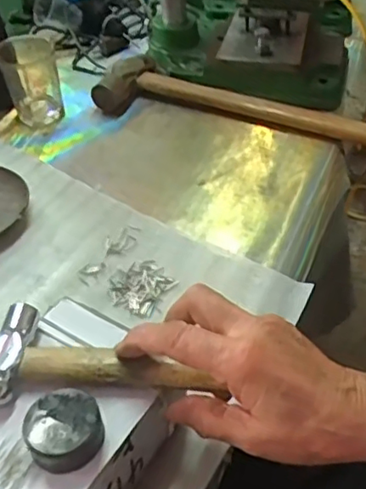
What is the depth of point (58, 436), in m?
0.294
